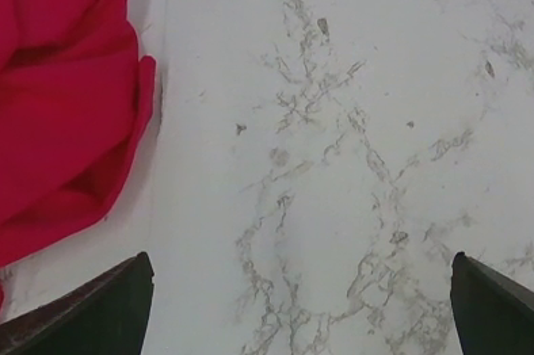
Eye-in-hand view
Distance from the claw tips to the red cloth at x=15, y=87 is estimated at twenty-three centimetres.
